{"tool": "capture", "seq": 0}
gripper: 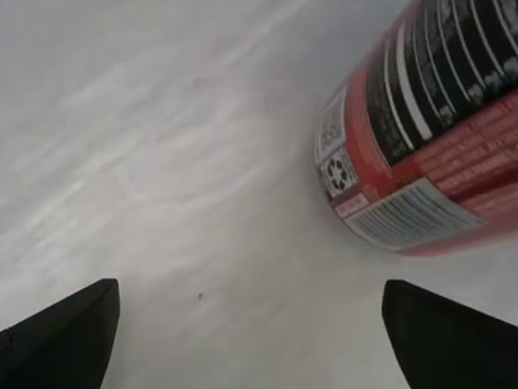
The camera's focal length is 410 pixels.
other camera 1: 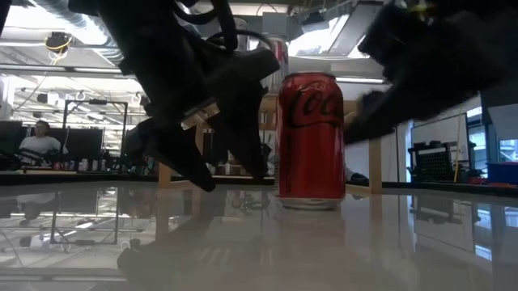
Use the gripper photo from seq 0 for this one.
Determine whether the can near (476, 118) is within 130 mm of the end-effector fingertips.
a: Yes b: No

a

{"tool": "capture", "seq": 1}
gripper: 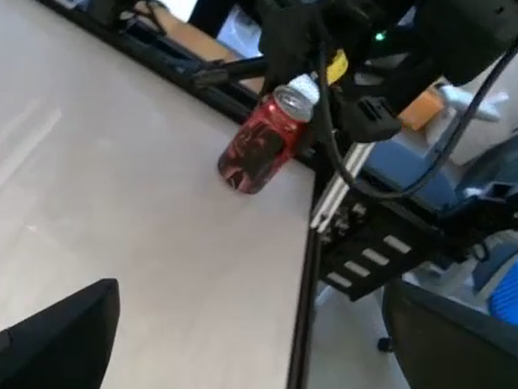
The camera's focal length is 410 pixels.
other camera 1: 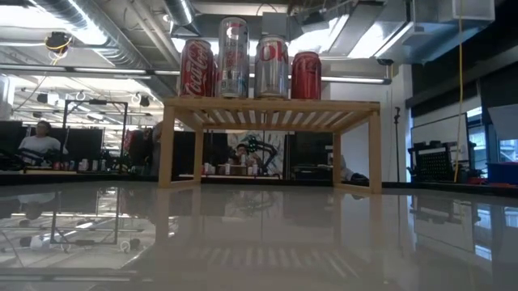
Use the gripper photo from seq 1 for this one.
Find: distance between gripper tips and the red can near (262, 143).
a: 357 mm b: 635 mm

a

